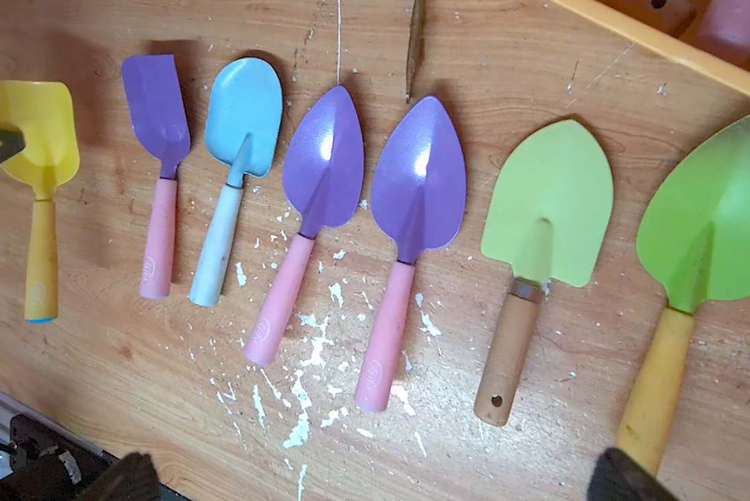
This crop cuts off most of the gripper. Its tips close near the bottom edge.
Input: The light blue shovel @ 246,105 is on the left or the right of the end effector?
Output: Left.
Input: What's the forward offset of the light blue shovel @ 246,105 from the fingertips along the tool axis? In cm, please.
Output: 31.7 centimeters.
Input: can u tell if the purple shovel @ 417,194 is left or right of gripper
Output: I'd say right.
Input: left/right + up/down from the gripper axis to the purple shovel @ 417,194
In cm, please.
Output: Go 2.9 centimeters right and 4.8 centimeters down.
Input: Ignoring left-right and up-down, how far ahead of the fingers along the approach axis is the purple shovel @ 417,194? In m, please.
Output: Approximately 0.245 meters.
